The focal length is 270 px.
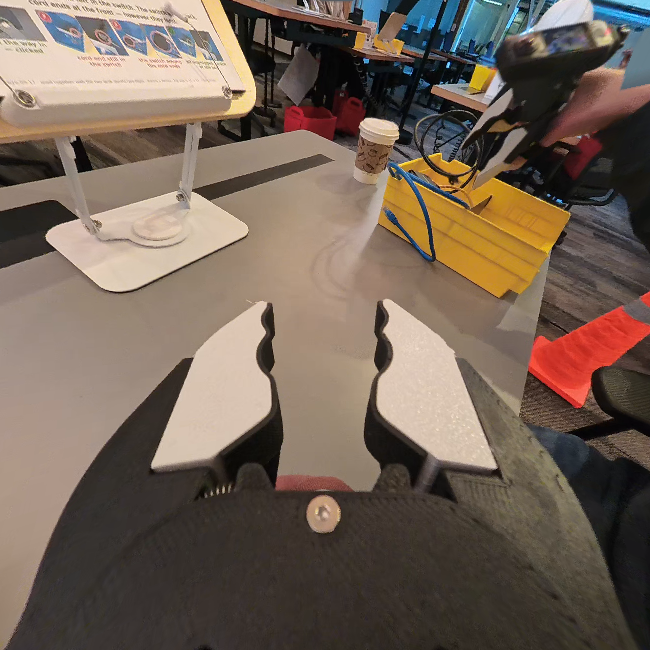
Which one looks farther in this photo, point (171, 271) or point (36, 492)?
point (171, 271)

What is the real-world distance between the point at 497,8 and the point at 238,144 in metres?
7.03

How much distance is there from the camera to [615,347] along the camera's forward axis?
43.86 inches

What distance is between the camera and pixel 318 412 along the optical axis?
279 mm

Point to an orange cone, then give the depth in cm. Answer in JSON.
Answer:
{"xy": [590, 352], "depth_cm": 117.1}

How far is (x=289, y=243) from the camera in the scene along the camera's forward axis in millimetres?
454

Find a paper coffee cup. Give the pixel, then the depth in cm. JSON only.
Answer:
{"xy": [376, 150], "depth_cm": 60.2}

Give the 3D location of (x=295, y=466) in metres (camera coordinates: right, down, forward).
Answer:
(-0.027, 0.126, 0.244)

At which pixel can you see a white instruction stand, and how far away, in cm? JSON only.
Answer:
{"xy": [147, 238], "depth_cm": 38.0}

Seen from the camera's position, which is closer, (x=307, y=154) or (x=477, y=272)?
(x=477, y=272)

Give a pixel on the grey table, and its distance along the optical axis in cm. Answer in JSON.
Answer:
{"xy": [176, 334], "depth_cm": 30.5}

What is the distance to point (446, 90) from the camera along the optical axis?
1.42 metres

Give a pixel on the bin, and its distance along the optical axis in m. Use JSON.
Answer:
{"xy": [474, 243], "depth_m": 0.443}

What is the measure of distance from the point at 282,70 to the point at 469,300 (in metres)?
6.16

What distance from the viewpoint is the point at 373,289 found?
0.42 m

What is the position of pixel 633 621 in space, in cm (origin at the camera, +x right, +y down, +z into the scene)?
(21.9, 21.0, 19.3)

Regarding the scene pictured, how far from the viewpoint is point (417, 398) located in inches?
2.99

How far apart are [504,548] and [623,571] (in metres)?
0.30

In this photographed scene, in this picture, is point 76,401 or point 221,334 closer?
point 221,334

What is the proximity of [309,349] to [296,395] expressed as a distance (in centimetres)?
6.0

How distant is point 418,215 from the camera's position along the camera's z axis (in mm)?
474

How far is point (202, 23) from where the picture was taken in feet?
1.05
